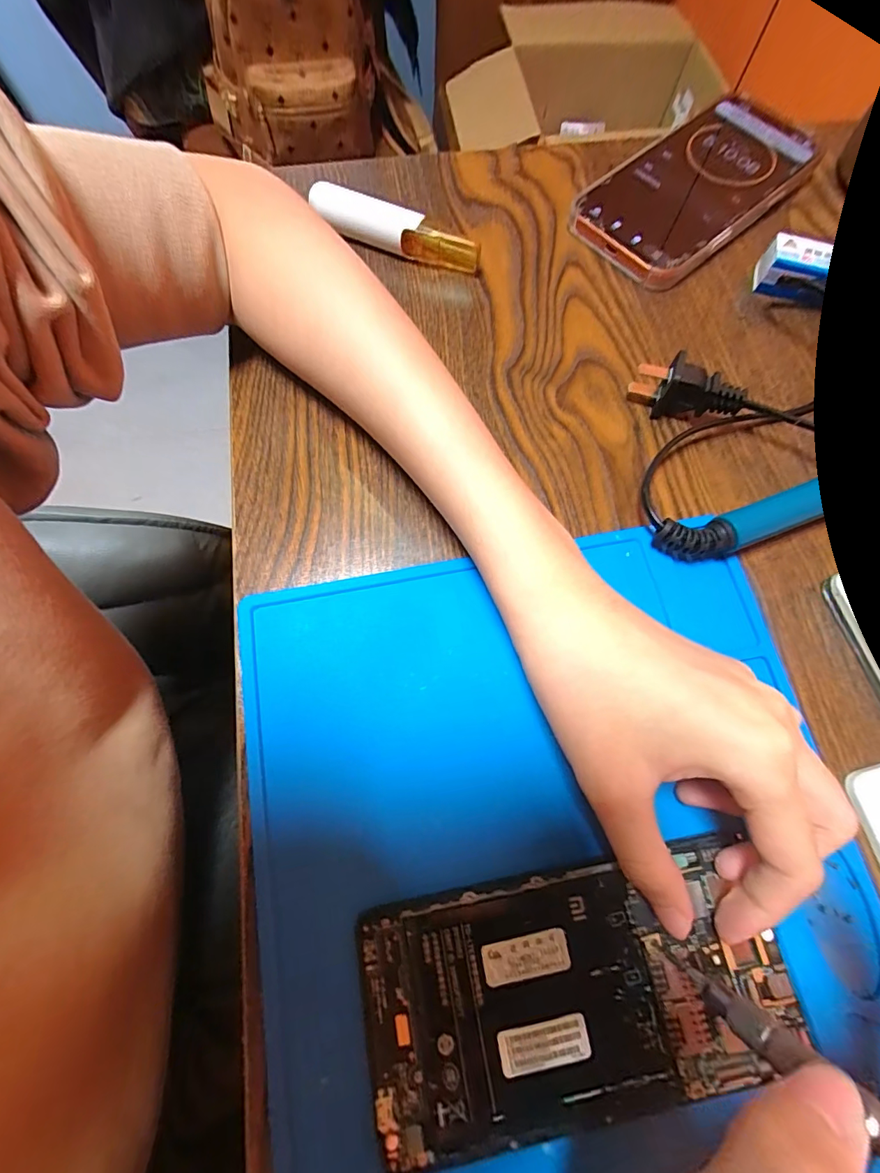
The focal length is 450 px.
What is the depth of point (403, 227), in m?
0.257
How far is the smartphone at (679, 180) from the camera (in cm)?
28.1
